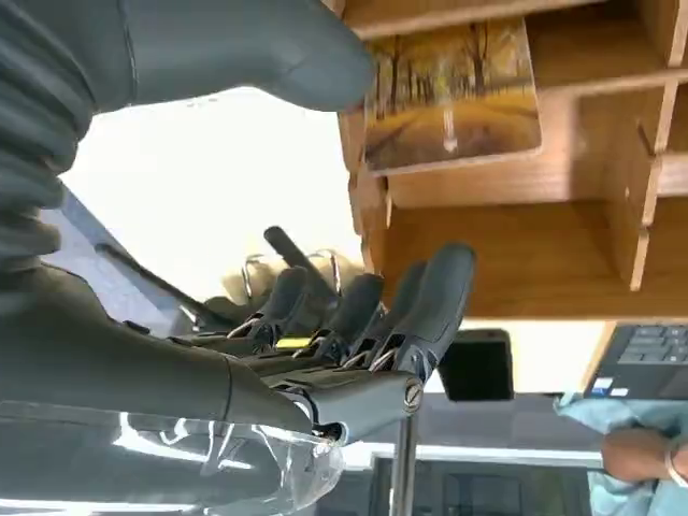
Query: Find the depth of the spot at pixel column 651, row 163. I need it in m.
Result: 0.144
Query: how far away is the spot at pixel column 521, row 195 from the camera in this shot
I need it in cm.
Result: 21.5
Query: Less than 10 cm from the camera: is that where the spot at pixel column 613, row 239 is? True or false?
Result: False
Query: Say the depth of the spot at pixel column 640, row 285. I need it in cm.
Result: 17.1
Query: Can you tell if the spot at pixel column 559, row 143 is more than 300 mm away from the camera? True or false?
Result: False
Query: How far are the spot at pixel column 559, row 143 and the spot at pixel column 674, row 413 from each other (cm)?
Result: 57.4
